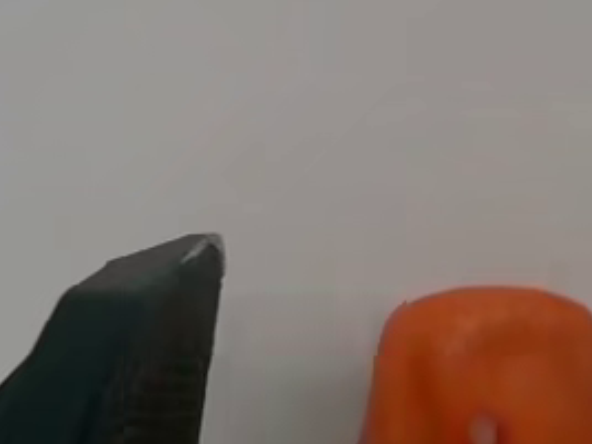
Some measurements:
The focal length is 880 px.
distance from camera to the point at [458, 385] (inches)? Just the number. 3.6
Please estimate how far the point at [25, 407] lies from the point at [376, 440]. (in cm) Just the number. 3.9
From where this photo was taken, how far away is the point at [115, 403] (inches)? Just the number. 2.7
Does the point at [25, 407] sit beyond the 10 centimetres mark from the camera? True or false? false
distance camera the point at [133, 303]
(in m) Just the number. 0.079
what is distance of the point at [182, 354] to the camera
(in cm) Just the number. 9.0
